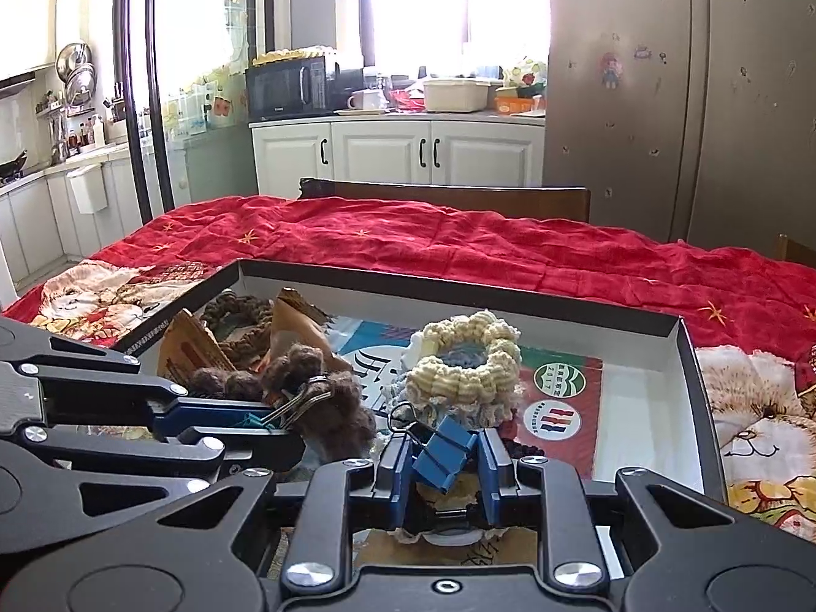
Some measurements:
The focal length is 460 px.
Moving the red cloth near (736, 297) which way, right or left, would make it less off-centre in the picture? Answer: Left
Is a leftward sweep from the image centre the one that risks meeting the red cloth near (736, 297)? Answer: No
